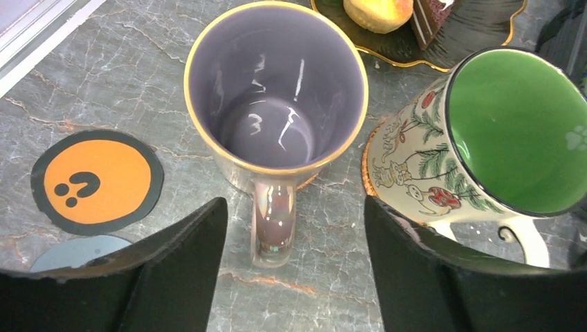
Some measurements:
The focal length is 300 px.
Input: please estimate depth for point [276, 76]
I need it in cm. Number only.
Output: 20.1
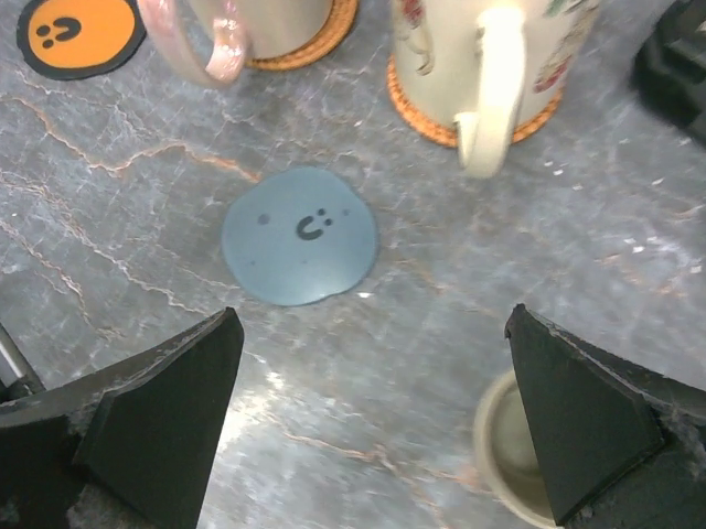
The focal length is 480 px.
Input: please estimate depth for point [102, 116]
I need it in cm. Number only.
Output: 31.2
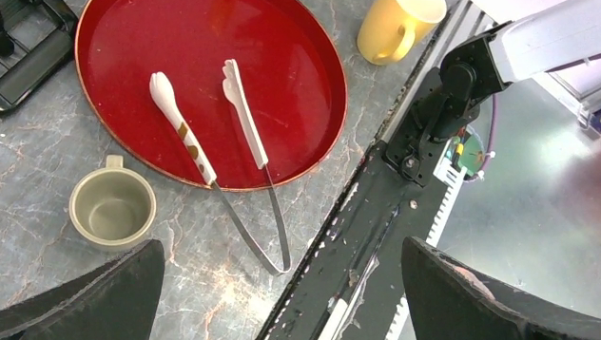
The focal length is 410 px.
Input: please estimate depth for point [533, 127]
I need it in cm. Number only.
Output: 67.8
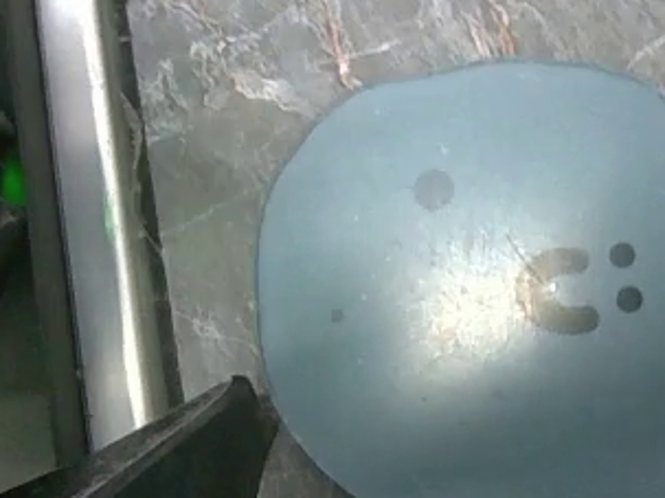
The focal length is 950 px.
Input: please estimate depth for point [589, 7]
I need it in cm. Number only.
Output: 16.5
